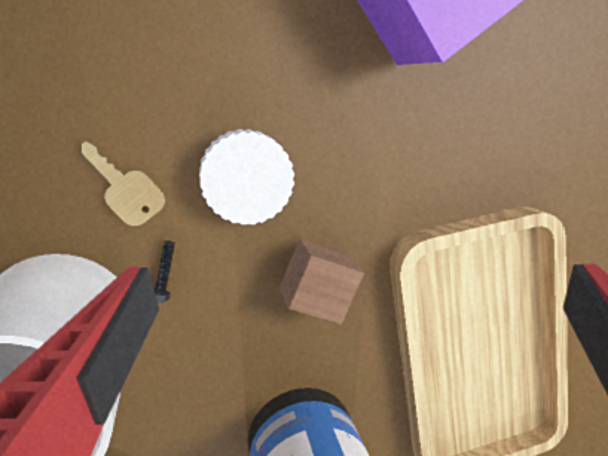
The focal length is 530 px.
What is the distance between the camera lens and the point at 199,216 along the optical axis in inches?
11.36

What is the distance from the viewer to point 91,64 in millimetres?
260

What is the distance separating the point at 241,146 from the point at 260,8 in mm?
70

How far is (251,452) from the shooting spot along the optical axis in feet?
1.019

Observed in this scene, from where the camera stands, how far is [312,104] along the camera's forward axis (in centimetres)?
28.5

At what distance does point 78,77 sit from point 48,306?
0.111m

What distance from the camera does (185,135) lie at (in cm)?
27.6

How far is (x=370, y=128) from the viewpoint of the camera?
295mm

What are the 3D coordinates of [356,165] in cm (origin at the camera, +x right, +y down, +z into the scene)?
(2.9, -3.5, 29.9)

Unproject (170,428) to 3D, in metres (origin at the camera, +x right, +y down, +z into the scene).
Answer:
(-0.079, 0.119, 0.318)

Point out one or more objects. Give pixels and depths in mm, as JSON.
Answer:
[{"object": "bolt", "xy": [164, 272], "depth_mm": 285}, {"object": "key", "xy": [127, 189], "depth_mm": 274}, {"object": "cap", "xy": [246, 177], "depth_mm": 270}, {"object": "block", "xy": [320, 282], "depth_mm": 278}, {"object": "tray", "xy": [483, 340], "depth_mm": 344}]

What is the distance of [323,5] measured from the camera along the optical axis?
10.75 inches

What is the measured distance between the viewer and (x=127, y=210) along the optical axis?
0.277m
